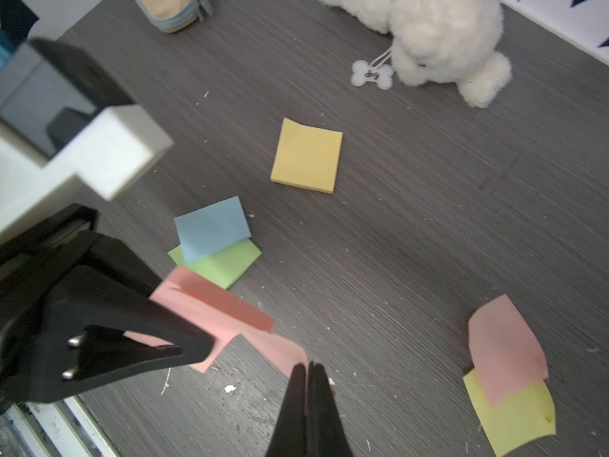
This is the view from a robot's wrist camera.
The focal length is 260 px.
How wide is the pink page at (509, 359) where the fingers would close on it, in mm? Leave out the unit. 65
